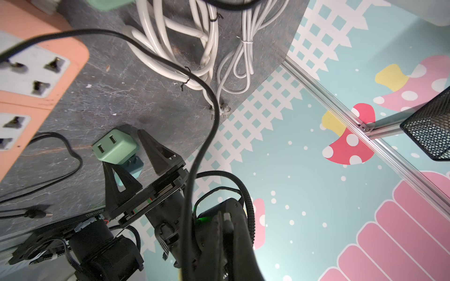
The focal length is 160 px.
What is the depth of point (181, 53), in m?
0.218
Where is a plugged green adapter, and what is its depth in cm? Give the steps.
Pixel: (116, 146)
Edges: (104, 135), (125, 161)
Size in the image = √((125 − 104)² + (161 − 135)²) = 33 px
True size ≈ 4.8 cm
Depth = focal length × true size ÷ size in the image = 160 × 4.8 ÷ 33 = 23.3 cm
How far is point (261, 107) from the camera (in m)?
0.694
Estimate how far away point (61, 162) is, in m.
0.197
